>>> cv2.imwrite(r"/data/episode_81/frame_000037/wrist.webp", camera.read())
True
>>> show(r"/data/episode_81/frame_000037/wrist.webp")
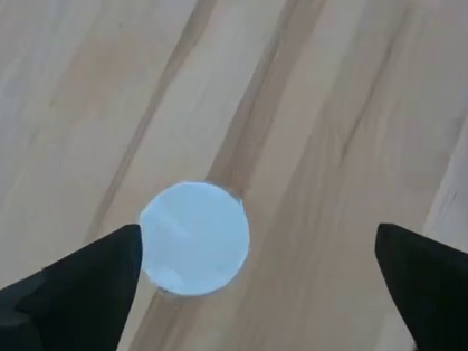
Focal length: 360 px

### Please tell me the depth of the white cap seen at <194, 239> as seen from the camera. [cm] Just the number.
14.2

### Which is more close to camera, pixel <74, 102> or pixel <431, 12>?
pixel <74, 102>

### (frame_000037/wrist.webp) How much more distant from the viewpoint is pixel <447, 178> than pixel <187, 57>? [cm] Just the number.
3.3

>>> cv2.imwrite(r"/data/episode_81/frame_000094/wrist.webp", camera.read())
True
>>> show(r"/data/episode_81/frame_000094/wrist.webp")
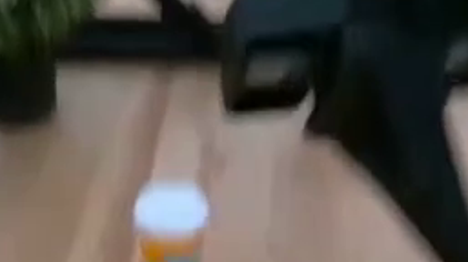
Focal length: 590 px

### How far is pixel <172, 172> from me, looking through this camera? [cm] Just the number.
48.0

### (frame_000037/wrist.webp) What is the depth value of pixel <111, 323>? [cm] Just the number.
8.6

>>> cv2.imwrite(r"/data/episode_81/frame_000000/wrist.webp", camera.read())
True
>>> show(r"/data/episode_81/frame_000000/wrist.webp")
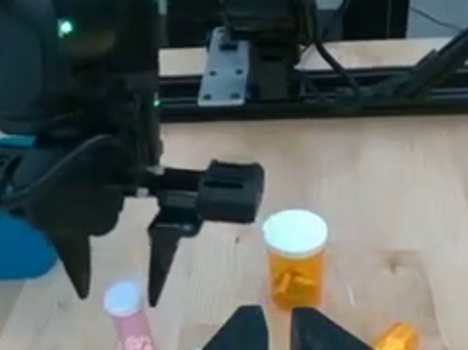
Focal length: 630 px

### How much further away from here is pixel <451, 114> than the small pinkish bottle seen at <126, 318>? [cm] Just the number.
25.5

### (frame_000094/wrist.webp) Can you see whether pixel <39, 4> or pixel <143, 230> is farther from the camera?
pixel <39, 4>

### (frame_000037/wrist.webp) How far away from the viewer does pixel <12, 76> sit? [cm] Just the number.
19.1

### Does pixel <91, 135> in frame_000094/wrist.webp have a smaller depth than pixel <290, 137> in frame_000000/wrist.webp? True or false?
True

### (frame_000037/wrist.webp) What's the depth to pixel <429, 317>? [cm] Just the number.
8.4

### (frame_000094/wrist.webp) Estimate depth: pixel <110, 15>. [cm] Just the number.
65.3

